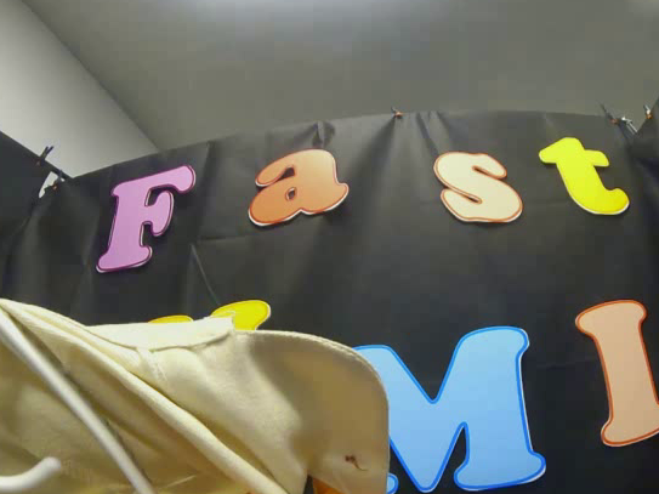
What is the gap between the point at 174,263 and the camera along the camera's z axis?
0.795m

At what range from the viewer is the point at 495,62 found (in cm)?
205.0

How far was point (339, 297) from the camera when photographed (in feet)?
2.217

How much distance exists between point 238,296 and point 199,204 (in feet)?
1.062

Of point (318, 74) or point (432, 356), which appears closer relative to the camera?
point (432, 356)

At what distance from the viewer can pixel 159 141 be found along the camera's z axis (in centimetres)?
274.1

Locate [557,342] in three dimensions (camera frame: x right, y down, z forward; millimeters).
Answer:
(389, 163, 555)

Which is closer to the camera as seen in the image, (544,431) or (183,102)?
(544,431)

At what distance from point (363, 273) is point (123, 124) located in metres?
2.559

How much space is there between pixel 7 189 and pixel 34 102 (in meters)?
1.307

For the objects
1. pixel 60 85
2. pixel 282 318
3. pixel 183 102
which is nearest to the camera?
pixel 282 318

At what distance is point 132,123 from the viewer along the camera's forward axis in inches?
100.34

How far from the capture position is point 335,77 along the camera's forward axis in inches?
88.65

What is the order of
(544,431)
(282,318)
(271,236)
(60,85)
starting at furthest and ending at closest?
(60,85), (271,236), (282,318), (544,431)

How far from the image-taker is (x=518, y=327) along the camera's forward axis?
58.6 cm

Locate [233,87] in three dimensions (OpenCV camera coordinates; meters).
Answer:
(-0.595, -1.220, 2.325)

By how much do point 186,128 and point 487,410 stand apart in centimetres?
279.8

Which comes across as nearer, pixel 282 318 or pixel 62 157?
pixel 282 318

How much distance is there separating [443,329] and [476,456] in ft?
0.786

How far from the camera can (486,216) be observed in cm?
74.7

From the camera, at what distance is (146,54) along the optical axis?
2029 millimetres

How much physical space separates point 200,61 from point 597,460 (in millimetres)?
2723

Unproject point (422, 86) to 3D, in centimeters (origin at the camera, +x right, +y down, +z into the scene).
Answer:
(60.6, -119.1, 226.6)
